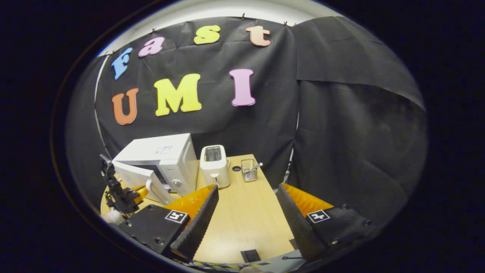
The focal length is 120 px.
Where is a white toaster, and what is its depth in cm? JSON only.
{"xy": [214, 165], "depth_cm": 50.7}
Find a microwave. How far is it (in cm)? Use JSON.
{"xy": [159, 157], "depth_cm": 38.8}
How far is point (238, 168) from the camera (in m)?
0.709
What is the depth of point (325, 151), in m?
0.704
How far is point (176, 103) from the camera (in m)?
0.730
